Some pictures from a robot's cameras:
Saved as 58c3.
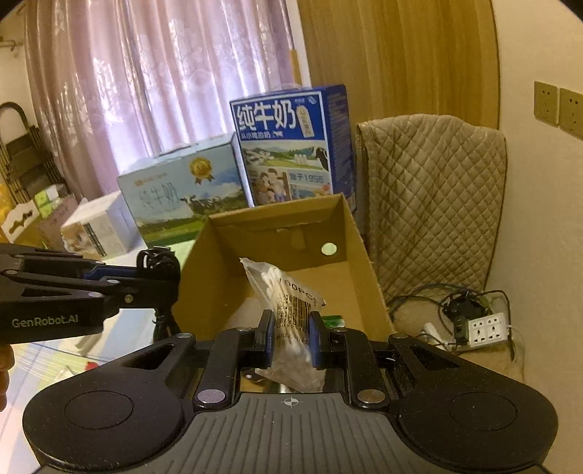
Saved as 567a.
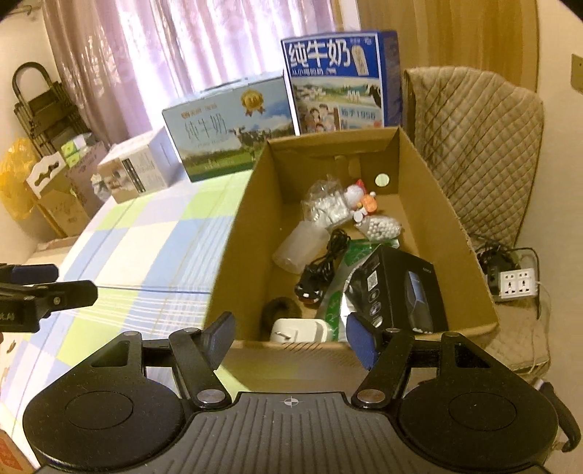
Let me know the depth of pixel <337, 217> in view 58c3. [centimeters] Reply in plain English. The estimated depth of pixel <337, 217> in view 58c3 from the camera is 41 centimetres.
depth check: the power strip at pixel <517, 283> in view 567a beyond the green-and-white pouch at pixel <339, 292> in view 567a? Yes
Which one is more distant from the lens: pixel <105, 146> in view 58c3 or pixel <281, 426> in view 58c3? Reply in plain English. Out of pixel <105, 146> in view 58c3 and pixel <281, 426> in view 58c3, the one further from the camera is pixel <105, 146> in view 58c3.
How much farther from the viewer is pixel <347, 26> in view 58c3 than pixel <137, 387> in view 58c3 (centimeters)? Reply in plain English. The extra depth of pixel <347, 26> in view 58c3 over pixel <137, 387> in view 58c3 is 37 centimetres.
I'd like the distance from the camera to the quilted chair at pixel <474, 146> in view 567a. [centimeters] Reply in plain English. The z-distance from the camera to the quilted chair at pixel <474, 146> in view 567a is 53 centimetres.
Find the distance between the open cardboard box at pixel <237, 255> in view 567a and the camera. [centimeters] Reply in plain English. Looking through the camera, the open cardboard box at pixel <237, 255> in view 567a is about 27 centimetres away.
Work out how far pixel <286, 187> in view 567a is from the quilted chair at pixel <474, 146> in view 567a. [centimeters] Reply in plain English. Measured point to point, pixel <286, 187> in view 567a and the quilted chair at pixel <474, 146> in view 567a are 49 centimetres apart.
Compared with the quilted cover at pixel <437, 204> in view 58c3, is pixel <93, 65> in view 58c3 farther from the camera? Yes
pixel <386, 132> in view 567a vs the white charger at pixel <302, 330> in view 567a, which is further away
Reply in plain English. Of pixel <386, 132> in view 567a and the white charger at pixel <302, 330> in view 567a, the one sitting further away is pixel <386, 132> in view 567a.
